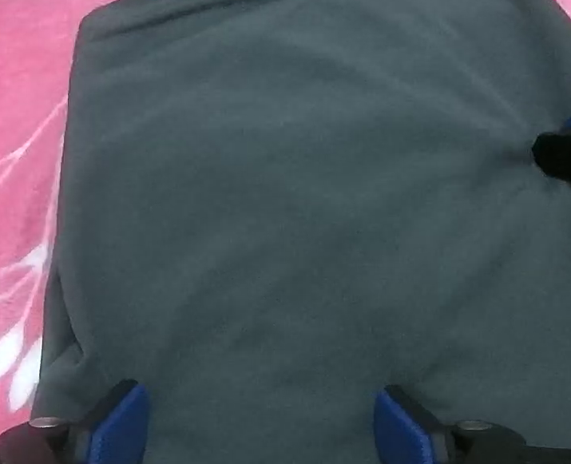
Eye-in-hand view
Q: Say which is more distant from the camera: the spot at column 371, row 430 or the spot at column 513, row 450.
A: spot at column 371, row 430
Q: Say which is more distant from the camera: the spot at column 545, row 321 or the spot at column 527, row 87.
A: spot at column 527, row 87
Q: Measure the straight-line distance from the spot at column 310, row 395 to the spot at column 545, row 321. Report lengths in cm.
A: 7.7
